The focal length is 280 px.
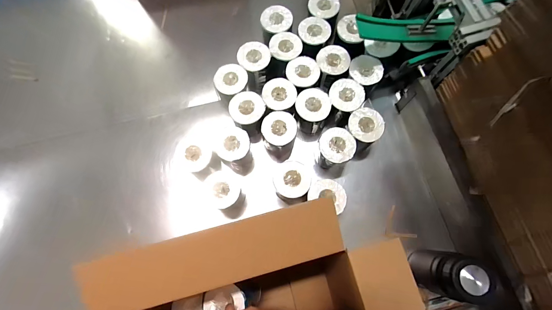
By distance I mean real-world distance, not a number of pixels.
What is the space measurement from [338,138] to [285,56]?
273mm

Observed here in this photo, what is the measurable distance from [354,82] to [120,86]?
704 millimetres

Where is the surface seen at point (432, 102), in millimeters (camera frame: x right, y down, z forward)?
(381, -127, 672)

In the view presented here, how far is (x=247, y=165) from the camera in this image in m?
0.803

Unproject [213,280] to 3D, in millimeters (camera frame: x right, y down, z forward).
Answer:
(-96, 193, 424)

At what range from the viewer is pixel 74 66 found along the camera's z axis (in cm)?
86.4

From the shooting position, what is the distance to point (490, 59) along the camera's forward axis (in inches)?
21.50

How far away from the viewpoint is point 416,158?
2.579 feet

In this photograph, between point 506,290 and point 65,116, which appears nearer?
point 506,290

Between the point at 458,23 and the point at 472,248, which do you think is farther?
the point at 472,248

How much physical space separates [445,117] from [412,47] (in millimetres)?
219

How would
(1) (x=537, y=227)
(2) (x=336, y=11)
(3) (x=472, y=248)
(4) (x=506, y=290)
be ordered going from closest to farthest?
(1) (x=537, y=227) < (4) (x=506, y=290) < (3) (x=472, y=248) < (2) (x=336, y=11)

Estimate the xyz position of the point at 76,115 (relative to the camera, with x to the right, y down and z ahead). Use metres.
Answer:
(-0.617, -0.122, 0.852)

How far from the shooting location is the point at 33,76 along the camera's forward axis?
880 millimetres

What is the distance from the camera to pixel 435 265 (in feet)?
1.946

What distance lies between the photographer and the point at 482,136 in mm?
579

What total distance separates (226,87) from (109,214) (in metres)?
0.573

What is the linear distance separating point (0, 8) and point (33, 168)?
74.4 centimetres

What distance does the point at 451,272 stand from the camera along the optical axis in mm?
548

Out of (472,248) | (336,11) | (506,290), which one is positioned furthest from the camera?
(336,11)

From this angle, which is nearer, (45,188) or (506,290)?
(506,290)

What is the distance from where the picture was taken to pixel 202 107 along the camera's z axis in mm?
872

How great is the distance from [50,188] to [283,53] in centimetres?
81.7
